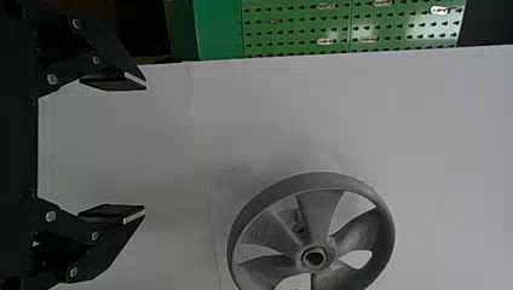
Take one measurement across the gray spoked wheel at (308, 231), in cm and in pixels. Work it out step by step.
Physical span ≈ 25.5 cm
Edge pixels: (231, 231), (393, 231)
Span in pixels = 393 - 231 = 162 px
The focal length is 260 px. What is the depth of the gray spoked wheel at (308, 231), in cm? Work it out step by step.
Distance from the camera = focal length × physical span / span in pixels = 260 × 25.5 / 162 = 40.9 cm
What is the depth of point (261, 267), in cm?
47.0
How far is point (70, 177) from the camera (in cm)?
51.3
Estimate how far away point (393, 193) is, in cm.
51.3
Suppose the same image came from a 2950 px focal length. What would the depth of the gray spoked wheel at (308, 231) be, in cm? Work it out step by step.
Distance from the camera = focal length × physical span / span in pixels = 2950 × 25.5 / 162 = 464.4 cm
